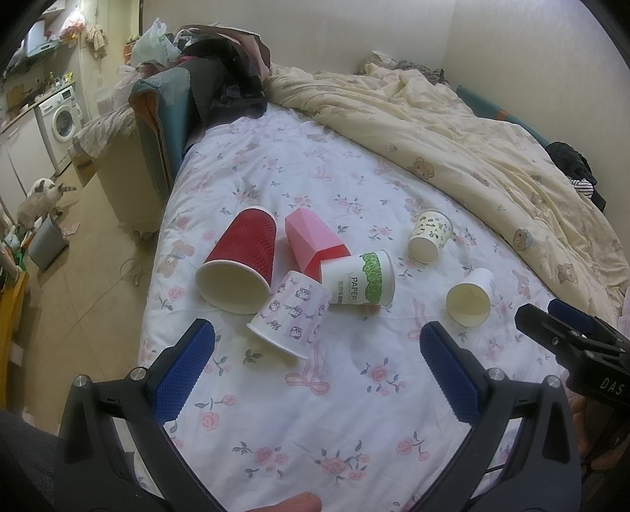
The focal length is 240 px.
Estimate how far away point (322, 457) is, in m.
0.178
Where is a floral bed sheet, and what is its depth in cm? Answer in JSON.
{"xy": [335, 414], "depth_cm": 21.4}
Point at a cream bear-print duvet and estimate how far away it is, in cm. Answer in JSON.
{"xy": [453, 130], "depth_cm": 71.9}
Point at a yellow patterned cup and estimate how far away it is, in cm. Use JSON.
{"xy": [429, 236], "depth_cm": 34.4}
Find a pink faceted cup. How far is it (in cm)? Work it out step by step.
Location: (311, 240)
Edge pixels: (294, 256), (328, 227)
Span in pixels = sqrt((328 - 294)^2 + (256 - 227)^2) = 45 px
True span: about 5.8 cm
Depth = focal length * true span / span in pixels = 240 * 5.8 / 45 = 30.9 cm
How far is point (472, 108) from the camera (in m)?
1.005
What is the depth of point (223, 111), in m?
0.655
